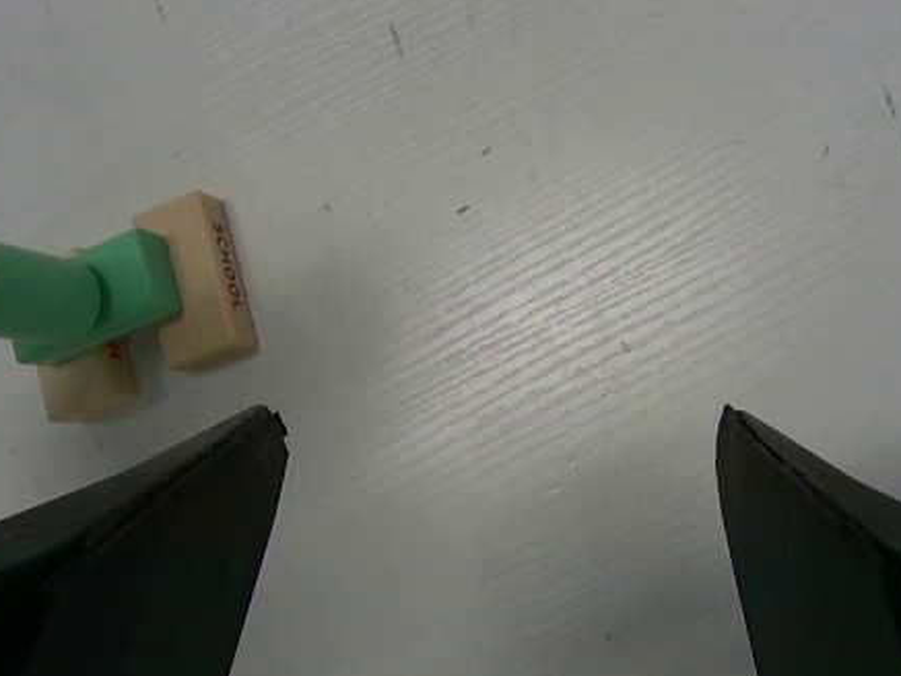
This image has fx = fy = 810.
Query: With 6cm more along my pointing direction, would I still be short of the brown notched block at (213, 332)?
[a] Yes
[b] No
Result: a
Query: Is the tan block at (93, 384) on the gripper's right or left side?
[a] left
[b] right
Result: a
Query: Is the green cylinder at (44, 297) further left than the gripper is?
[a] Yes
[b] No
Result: a
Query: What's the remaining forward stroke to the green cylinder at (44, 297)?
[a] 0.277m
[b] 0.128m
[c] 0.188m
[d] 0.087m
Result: d
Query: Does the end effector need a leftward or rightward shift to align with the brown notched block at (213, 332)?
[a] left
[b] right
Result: a
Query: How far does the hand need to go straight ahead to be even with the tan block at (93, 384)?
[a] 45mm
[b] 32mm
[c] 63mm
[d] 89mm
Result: d
